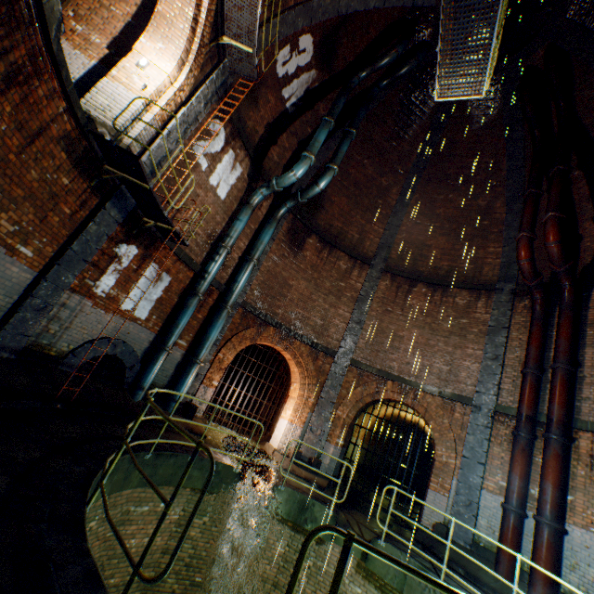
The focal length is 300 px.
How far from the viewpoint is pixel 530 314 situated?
1122cm

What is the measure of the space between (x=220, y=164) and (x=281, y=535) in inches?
458

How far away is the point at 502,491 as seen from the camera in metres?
9.12

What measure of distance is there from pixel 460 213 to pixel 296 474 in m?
13.6

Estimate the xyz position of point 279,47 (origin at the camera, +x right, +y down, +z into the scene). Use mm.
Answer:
(-608, -8830, 10523)

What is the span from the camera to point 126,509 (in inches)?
246

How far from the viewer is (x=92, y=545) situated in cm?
562

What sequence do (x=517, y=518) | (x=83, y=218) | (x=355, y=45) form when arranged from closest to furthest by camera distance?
(x=83, y=218) < (x=517, y=518) < (x=355, y=45)

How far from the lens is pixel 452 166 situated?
14469 millimetres

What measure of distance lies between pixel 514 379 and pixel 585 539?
4426mm

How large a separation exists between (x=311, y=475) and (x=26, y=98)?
39.7 ft

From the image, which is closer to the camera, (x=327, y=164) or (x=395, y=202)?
(x=327, y=164)

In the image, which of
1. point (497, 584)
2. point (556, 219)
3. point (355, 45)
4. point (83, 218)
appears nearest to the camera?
point (83, 218)

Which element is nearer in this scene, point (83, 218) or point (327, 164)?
point (83, 218)

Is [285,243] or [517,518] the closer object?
[517,518]

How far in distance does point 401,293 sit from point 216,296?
337 inches

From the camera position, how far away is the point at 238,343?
1170 cm

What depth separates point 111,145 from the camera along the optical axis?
5.55 m

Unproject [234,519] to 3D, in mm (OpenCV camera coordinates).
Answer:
(-1692, 6005, 8023)

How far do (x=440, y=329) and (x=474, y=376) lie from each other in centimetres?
229

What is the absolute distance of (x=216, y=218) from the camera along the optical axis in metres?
10.8

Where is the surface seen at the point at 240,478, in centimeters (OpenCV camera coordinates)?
(-162, 523, 855)

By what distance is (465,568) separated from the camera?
789cm
